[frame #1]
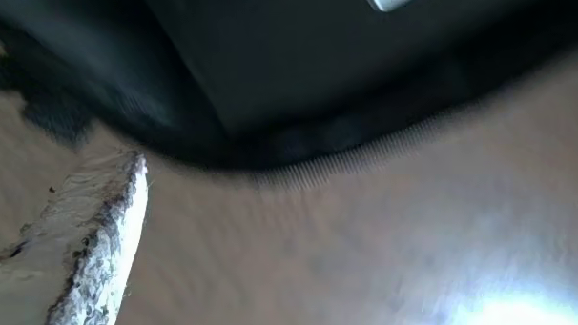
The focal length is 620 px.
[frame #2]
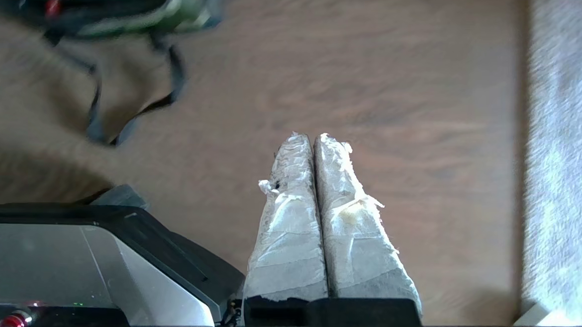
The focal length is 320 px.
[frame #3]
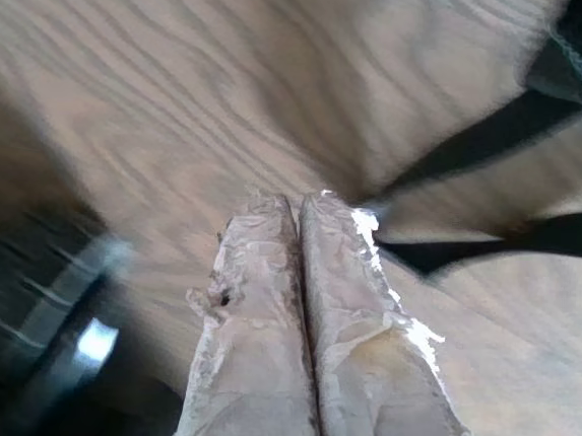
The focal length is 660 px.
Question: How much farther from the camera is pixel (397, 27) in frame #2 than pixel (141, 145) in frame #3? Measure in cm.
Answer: 17.0 cm.

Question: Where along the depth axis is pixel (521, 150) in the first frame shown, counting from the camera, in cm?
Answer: 48.4 cm.

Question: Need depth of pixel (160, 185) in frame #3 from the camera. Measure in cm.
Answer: 37.4 cm.

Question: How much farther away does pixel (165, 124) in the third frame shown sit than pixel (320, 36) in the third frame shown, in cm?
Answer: 5.3 cm.

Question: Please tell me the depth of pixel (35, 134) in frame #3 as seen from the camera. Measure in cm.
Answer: 38.6 cm.

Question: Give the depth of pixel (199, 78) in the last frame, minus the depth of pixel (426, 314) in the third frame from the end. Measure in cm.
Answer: -21.9 cm.

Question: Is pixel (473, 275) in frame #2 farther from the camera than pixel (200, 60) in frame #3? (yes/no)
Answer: Yes.

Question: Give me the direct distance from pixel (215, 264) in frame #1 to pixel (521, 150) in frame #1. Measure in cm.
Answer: 25.7 cm.

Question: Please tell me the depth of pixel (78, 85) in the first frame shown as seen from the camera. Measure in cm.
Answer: 20.9 cm.

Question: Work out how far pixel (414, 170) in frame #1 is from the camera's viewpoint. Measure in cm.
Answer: 46.0 cm.

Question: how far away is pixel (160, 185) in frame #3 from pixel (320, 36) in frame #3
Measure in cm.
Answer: 13.3 cm.

